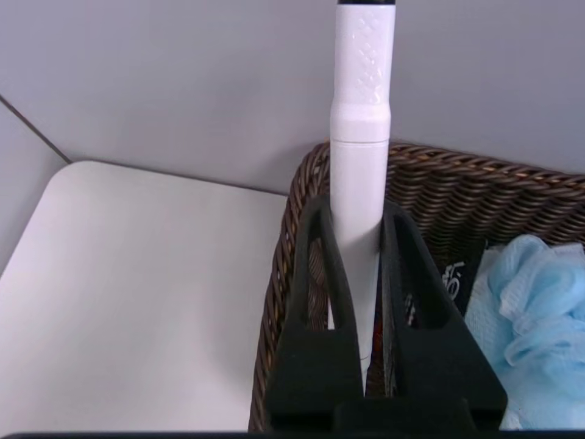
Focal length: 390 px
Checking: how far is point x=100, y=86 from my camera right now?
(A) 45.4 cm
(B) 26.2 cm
(B) 26.2 cm
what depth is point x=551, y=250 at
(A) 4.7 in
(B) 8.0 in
(B) 8.0 in
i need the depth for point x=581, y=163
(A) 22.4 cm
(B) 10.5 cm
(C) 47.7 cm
(A) 22.4 cm
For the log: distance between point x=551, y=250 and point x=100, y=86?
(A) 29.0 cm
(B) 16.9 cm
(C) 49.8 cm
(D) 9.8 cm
(A) 29.0 cm
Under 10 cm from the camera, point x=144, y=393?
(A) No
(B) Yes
(A) No
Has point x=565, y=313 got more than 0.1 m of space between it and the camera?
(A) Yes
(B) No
(A) Yes
